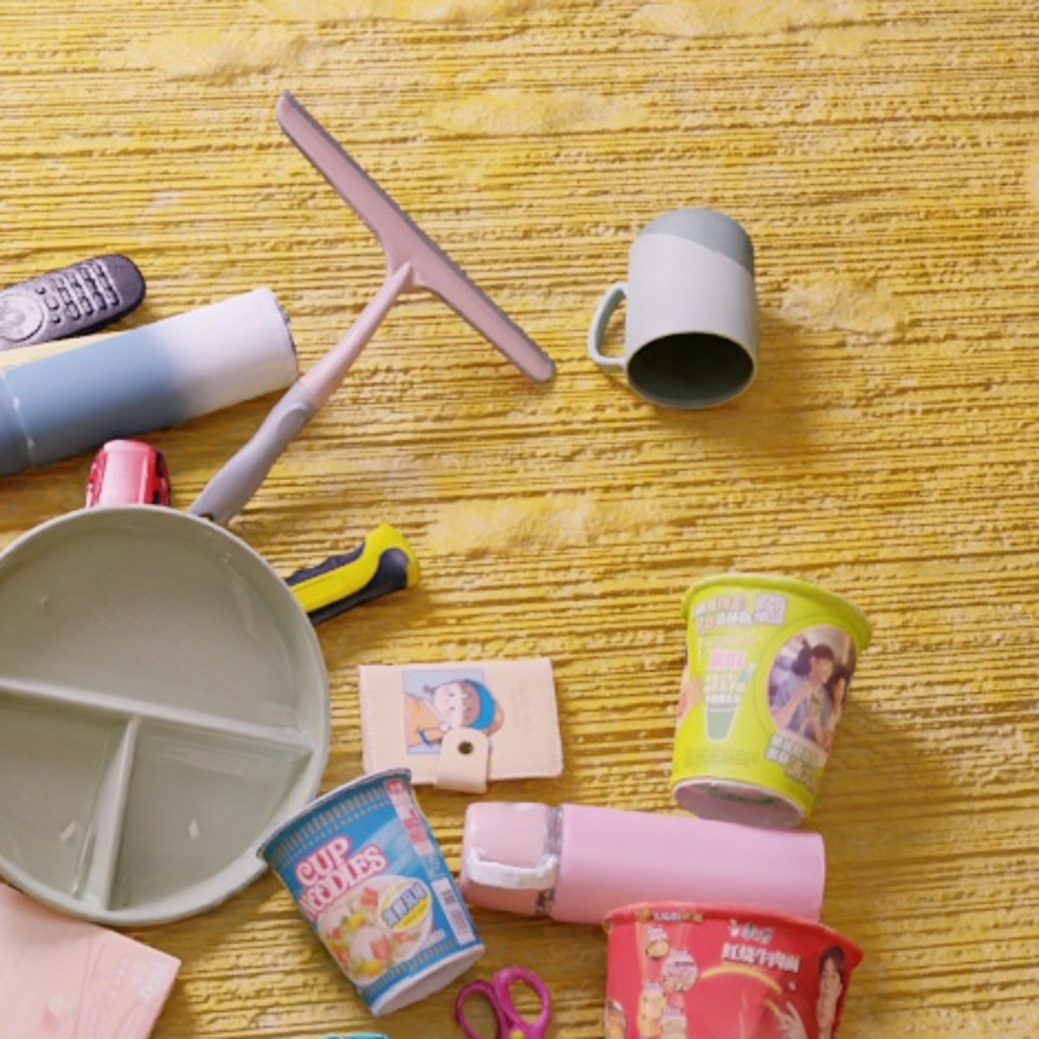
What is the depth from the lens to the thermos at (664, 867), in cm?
111.8
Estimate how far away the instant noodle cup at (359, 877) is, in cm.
110.0
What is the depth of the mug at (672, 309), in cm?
130.4
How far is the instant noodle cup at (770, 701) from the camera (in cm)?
116.1
